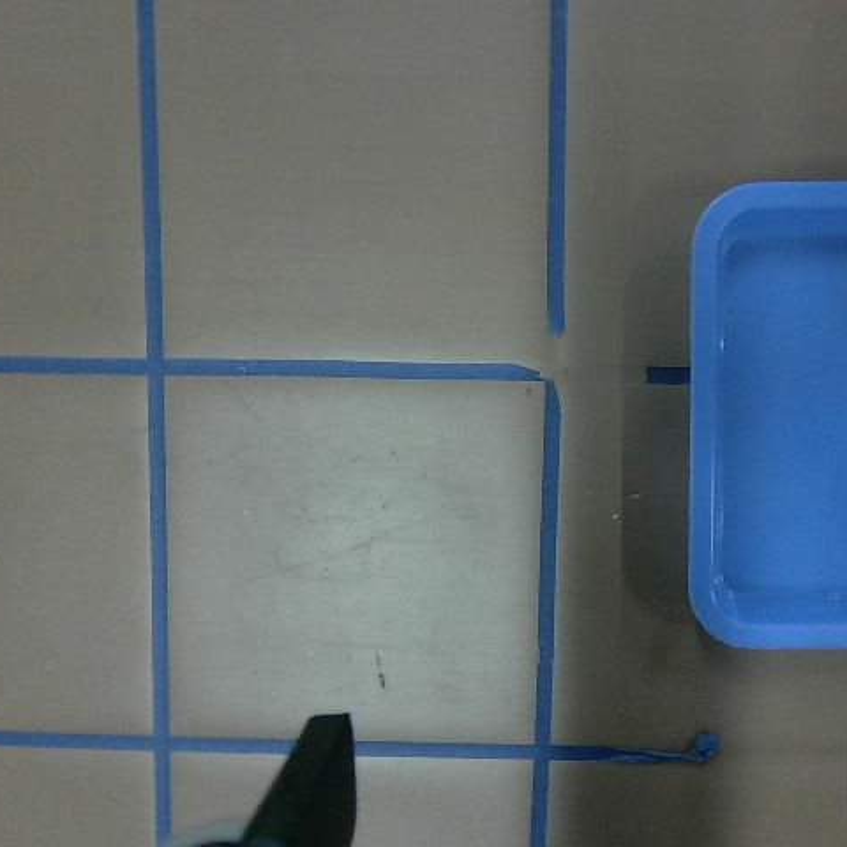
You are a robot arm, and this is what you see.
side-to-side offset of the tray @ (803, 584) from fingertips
5.7 in right
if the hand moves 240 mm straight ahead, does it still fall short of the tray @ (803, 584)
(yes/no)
yes
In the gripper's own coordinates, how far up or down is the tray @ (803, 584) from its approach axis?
3.1 in down
